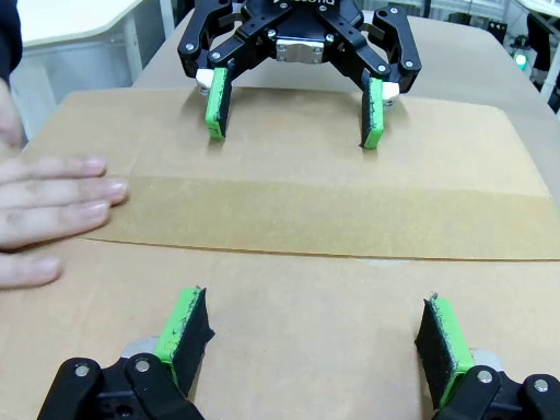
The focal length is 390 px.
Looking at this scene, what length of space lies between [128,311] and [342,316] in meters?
0.084

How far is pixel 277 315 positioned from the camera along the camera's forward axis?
0.474 feet

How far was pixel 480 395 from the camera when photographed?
0.276 feet

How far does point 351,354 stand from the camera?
0.440 ft

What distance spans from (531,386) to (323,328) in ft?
0.254

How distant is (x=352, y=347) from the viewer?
0.446 ft

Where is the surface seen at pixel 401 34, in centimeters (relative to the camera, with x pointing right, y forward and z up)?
(8.5, 25.0, 12.4)

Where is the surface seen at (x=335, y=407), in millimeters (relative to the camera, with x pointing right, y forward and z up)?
(18, 121, -67)

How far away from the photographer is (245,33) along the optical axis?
0.241m

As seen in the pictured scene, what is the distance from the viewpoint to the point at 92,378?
85 mm

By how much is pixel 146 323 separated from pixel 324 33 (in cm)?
20.9

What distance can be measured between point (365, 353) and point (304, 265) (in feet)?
0.146

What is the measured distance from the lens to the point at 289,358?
0.134 m

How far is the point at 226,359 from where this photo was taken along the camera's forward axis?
0.133 metres
